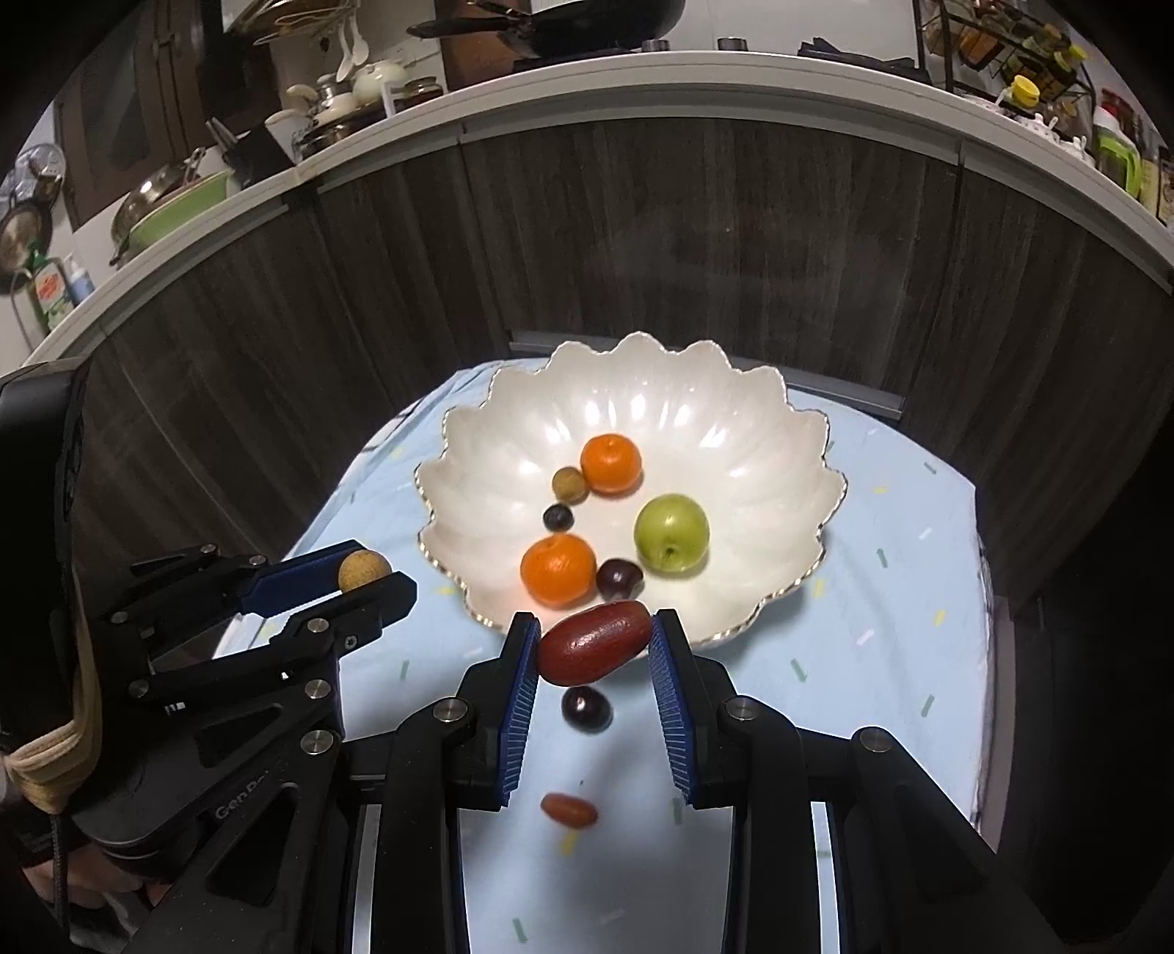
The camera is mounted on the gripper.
the white scalloped bowl/the dark red oblong fruit at (593, 641) closer to camera - the dark red oblong fruit
the green apple_width - 1.8 inches
the green apple depth value - 10.6 inches
